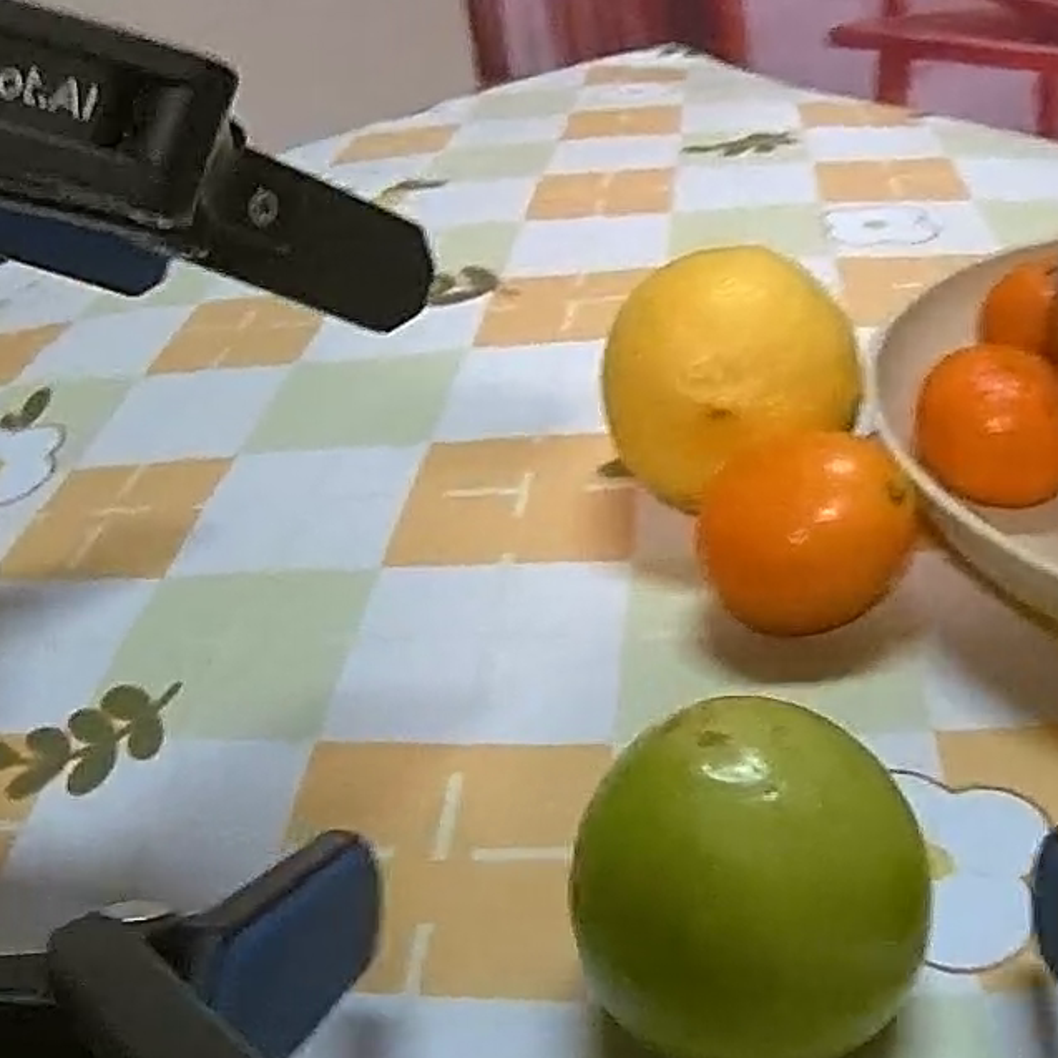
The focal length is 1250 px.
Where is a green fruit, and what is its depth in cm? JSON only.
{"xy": [749, 889], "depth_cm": 13.3}
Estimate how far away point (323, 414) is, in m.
0.33
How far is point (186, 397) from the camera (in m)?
0.35
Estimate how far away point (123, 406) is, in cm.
35.0
